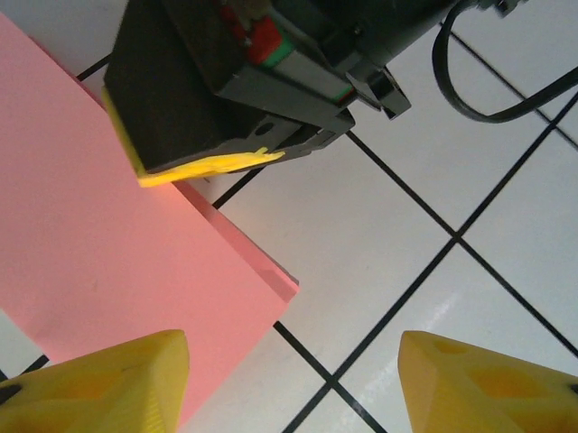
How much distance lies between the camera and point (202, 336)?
0.166 meters

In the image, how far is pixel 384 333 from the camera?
0.176 metres

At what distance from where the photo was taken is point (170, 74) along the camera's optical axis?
9.8cm

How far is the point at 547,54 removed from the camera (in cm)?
22.7

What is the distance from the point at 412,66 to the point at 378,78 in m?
0.123

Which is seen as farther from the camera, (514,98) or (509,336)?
(514,98)

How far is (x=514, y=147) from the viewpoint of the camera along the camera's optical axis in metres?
0.209

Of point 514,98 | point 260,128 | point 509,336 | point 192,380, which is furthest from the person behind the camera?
point 514,98

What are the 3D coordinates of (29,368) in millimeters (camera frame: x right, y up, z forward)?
(-113, -66, 155)

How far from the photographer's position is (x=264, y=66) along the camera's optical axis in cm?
6.7

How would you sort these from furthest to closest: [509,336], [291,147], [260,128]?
[509,336] → [291,147] → [260,128]

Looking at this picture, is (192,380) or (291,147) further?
(192,380)

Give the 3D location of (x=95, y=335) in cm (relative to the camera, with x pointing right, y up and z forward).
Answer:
(-8.7, -5.3, 16.1)

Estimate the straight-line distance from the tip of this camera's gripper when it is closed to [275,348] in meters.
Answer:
0.080

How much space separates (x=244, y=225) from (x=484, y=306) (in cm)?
13.2

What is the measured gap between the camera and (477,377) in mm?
69

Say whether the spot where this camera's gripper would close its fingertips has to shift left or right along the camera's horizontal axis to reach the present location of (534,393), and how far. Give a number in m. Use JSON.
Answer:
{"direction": "right", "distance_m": 0.043}

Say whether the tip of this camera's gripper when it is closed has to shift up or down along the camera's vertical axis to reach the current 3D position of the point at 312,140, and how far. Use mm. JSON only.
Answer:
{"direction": "up", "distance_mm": 60}

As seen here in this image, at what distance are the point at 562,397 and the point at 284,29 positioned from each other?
82 mm

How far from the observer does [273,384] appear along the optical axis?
16.5 cm

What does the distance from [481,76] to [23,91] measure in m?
0.259

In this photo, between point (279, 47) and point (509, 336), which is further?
point (509, 336)

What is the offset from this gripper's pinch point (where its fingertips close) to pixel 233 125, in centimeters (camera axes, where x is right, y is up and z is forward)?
(-1.6, 5.9, 0.0)

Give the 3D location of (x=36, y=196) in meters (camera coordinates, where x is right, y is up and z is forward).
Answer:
(-0.121, 0.011, 0.171)

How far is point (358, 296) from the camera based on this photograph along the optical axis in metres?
0.179

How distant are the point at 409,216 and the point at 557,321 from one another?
0.096 metres
